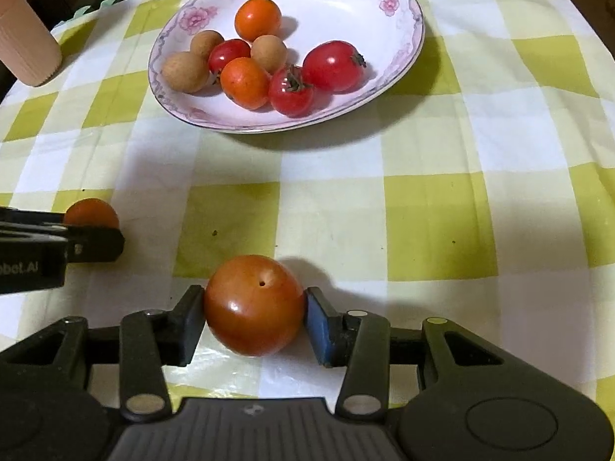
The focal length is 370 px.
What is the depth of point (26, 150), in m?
0.28
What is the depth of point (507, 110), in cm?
17.5
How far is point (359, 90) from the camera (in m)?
0.20
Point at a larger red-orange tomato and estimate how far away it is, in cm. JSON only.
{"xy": [255, 304], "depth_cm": 12.1}
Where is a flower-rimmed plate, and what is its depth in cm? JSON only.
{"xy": [408, 10], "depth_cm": 19.3}
